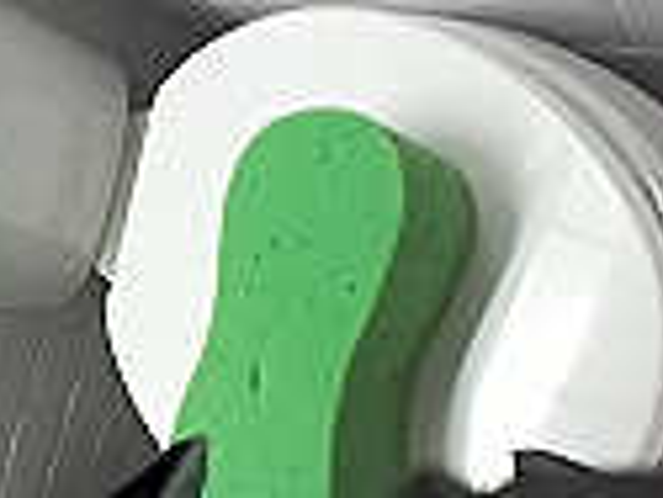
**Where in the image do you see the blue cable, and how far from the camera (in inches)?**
I can't tell, because I don't see any blue cable.

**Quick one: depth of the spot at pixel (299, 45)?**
12.3 in

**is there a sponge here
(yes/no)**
Yes

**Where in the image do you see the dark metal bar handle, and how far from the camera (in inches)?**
I can't answer that: there isn't a dark metal bar handle in the photo.

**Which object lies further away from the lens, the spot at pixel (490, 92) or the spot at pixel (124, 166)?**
The spot at pixel (124, 166)

